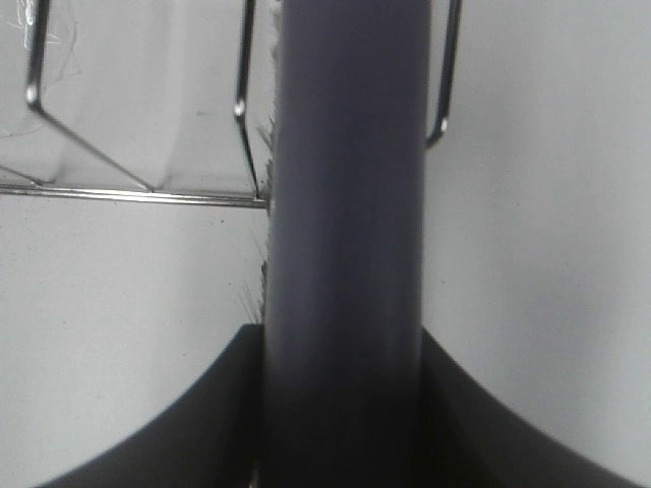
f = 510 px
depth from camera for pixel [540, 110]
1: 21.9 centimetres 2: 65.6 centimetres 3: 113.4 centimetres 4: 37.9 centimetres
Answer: 1
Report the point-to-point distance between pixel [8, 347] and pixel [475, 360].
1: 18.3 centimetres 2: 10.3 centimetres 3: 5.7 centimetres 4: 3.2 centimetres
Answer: 1
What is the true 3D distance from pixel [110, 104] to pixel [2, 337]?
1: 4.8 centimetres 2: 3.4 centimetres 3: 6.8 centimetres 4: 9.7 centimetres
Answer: 4
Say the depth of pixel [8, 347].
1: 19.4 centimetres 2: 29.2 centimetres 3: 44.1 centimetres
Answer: 1
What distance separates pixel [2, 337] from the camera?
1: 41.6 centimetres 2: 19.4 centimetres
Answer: 2
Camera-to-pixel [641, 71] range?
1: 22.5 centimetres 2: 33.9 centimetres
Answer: 1
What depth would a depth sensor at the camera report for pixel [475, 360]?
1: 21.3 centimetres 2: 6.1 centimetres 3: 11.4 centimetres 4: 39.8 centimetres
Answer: 1
